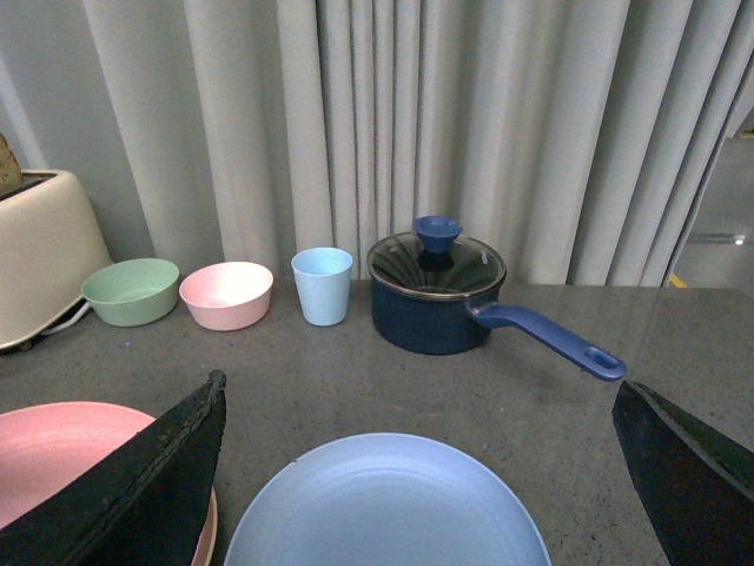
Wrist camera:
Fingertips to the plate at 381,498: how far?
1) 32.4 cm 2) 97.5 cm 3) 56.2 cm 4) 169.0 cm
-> 1) 32.4 cm
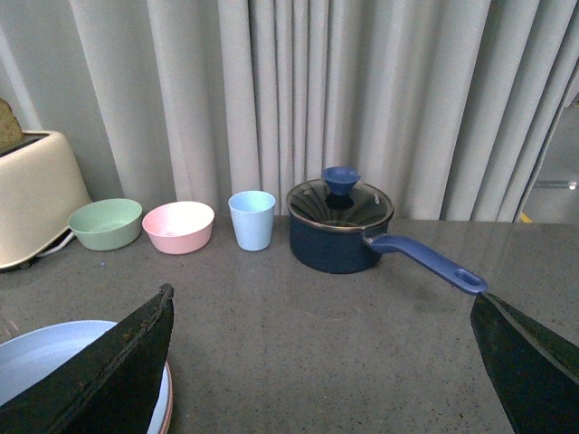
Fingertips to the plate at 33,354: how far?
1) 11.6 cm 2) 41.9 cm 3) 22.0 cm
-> 2) 41.9 cm
